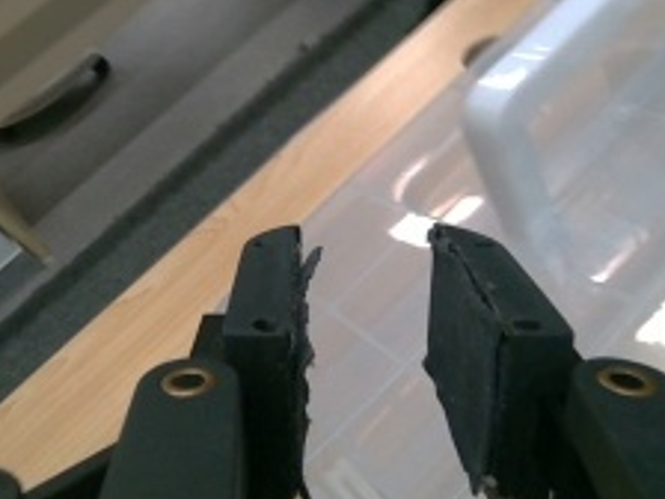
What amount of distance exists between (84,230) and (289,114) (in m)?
0.55

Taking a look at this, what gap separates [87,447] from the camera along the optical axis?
1.448 ft

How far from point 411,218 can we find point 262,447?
39.6 cm

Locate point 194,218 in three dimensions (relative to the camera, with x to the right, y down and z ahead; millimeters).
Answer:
(-303, -68, 1387)

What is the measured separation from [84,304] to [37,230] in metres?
0.32

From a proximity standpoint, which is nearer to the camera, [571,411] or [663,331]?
[571,411]

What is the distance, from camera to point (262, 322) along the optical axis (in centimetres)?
7.9

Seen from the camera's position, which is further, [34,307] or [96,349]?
[34,307]

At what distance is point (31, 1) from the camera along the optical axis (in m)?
1.21

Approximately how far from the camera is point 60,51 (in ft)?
4.25

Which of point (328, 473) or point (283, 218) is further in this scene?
point (283, 218)

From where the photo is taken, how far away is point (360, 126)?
53.7cm

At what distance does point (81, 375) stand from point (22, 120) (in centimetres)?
151.0

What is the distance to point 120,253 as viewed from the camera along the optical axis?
139.5 centimetres

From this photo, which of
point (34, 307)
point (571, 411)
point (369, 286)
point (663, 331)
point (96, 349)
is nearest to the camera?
point (571, 411)

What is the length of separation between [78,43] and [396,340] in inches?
45.95

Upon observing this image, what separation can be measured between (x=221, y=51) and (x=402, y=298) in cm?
143.5

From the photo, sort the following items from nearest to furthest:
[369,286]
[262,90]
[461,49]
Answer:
[369,286]
[461,49]
[262,90]

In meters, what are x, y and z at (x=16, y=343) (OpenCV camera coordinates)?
(-0.677, 0.200, 1.338)

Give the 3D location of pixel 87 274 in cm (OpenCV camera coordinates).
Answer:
(-54.2, 5.5, 139.0)

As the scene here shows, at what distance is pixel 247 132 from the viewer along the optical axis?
1.49 meters

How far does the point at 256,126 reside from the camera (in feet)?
4.88

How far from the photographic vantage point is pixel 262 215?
51.5 cm
